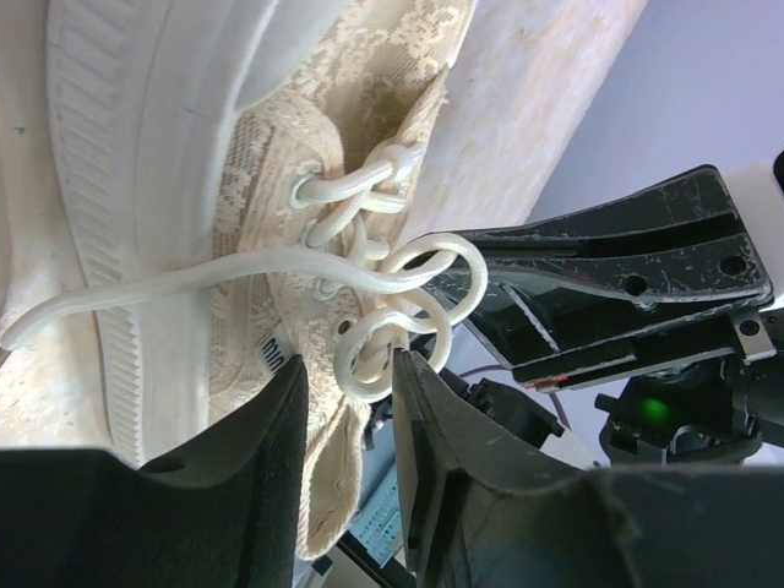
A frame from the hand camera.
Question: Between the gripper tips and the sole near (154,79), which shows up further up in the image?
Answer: The sole near (154,79).

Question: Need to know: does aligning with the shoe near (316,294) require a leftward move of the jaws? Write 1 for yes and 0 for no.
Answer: 1

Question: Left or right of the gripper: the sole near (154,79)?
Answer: Left.

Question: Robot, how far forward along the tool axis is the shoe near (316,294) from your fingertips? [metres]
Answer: 0.009 m.

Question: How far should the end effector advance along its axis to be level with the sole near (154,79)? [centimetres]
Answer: 0.7 cm.

